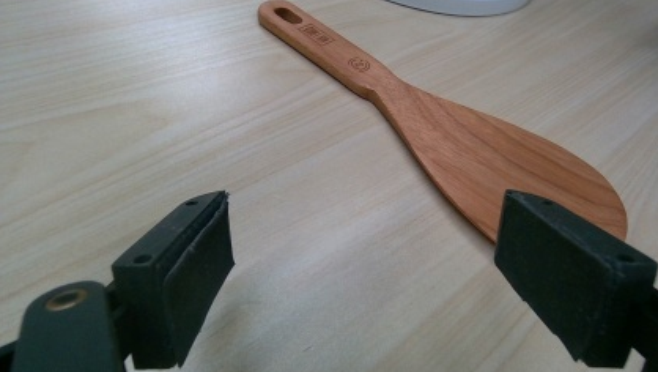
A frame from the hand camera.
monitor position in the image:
can't see any monitor
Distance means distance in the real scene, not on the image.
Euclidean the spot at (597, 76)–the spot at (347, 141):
189 millimeters
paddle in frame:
true
